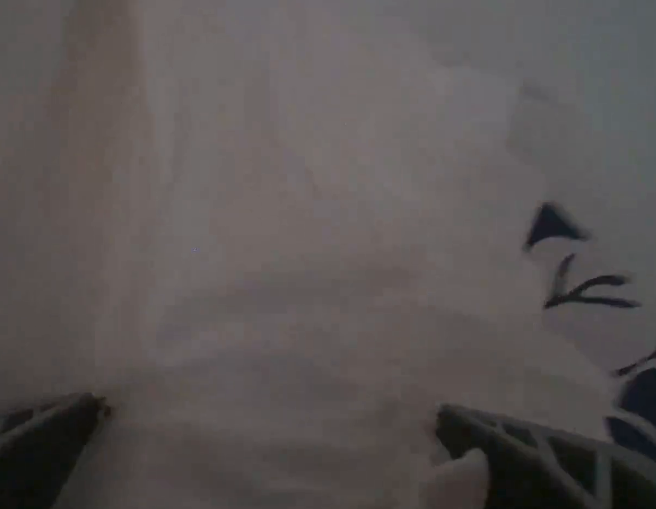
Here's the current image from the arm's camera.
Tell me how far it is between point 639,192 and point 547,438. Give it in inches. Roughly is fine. 10 in
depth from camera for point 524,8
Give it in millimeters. 272 mm
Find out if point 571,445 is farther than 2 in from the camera Yes
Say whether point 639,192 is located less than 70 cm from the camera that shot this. Yes
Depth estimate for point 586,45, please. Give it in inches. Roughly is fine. 11 in
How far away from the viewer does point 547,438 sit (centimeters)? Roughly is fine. 9 cm
